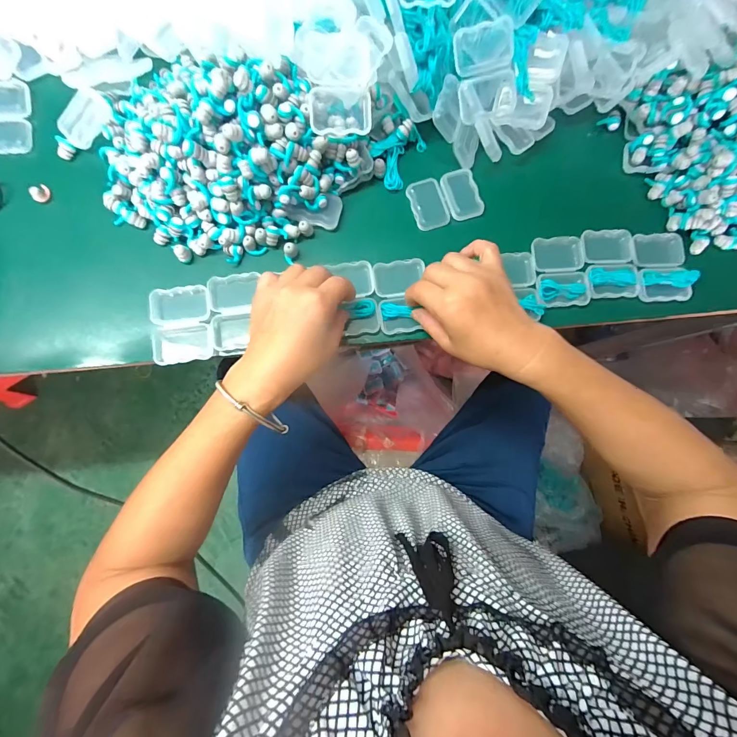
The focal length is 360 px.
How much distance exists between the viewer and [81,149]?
1.233 ft

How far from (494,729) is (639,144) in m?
0.55

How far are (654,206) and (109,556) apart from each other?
2.096 feet

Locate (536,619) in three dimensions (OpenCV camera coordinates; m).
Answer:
(0.112, 0.167, 0.237)

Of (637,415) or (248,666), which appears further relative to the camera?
(637,415)

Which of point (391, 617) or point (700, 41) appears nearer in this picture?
point (391, 617)

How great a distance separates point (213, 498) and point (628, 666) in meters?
0.31

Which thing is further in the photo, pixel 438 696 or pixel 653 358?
pixel 653 358

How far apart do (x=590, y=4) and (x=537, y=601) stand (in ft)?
1.76

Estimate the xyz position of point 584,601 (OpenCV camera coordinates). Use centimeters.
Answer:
(16.2, 17.5, 26.7)

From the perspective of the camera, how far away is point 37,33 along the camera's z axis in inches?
14.98

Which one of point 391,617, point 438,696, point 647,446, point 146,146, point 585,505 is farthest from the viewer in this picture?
point 585,505

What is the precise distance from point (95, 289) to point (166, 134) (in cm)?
17.2

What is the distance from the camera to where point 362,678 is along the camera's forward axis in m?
0.20

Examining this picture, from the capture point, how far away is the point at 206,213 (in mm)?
346

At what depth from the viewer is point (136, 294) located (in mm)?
364

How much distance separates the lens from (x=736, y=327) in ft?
2.17

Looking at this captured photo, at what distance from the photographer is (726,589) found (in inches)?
8.50

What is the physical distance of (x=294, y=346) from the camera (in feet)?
0.94

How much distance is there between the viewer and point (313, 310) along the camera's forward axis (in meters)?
0.28

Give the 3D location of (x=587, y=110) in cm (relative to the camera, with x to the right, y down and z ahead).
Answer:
(25.6, -30.2, 41.6)

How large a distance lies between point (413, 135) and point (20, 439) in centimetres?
131.3

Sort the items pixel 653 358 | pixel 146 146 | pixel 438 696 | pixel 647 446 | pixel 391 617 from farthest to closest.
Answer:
pixel 653 358 → pixel 146 146 → pixel 647 446 → pixel 391 617 → pixel 438 696
